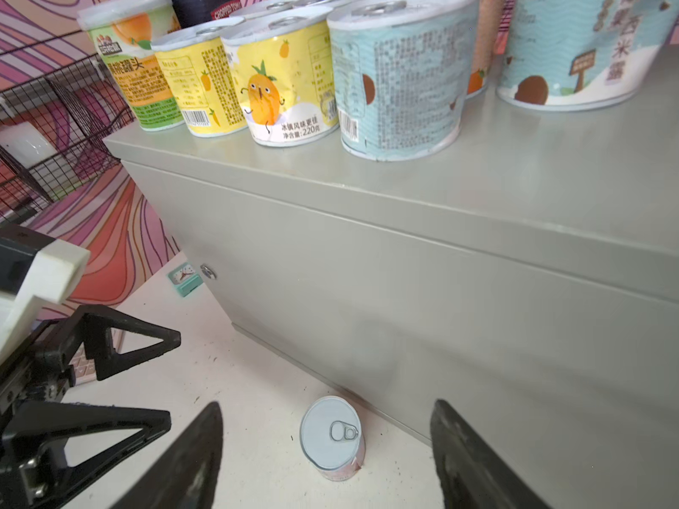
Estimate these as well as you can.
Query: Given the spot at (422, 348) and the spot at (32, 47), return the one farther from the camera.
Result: the spot at (32, 47)
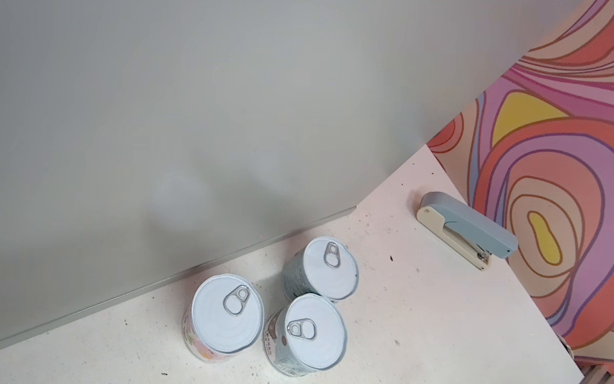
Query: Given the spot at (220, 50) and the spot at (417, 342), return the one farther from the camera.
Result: the spot at (417, 342)
